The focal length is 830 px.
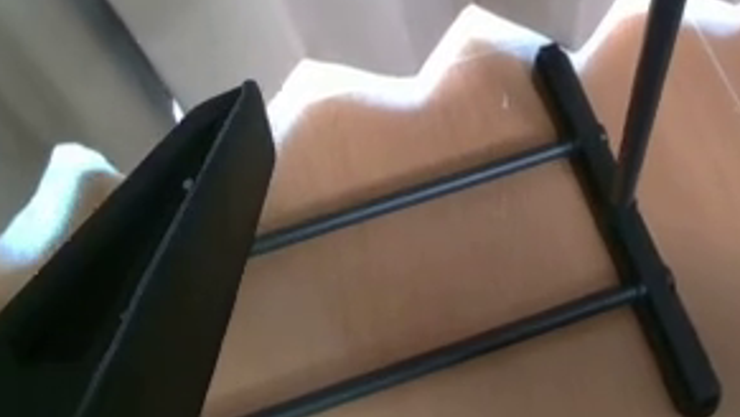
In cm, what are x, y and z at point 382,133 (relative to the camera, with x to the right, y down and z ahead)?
(1.6, -8.2, 91.3)

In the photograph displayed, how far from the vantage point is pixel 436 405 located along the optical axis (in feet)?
2.532

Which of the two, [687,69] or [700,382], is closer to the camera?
[700,382]

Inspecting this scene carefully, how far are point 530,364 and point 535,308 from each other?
0.054 metres

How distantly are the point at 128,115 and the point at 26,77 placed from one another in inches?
3.73

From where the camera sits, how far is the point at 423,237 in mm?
847

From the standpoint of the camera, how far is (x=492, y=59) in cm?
92.7

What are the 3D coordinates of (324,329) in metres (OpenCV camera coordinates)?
(-0.039, 0.114, 0.822)

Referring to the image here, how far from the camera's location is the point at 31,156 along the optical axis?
0.888 meters

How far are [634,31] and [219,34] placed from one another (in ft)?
1.511

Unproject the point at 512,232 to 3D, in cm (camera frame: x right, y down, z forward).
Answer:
(14.4, 2.4, 83.3)

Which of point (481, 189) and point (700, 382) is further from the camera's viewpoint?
point (481, 189)

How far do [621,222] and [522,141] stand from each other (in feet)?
0.495

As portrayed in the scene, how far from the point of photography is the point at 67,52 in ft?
2.237

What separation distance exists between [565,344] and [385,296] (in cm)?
18.0

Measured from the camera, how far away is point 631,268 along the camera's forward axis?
77.1 cm

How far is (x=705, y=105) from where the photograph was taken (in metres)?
0.864

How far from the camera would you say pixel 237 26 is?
2.570 ft

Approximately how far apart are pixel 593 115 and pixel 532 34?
0.135 m

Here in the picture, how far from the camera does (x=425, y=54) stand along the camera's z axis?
0.890 meters
